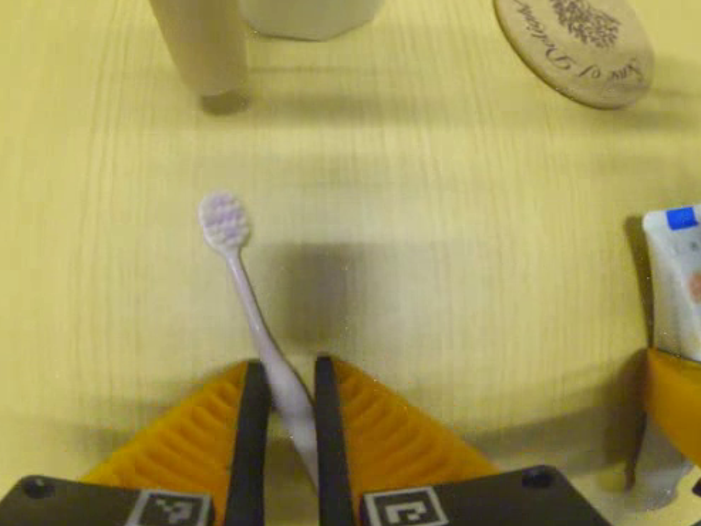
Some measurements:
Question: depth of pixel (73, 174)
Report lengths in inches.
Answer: 5.8 inches

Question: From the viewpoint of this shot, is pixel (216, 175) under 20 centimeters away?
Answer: Yes

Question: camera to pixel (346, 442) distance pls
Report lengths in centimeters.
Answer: 10.9 centimeters

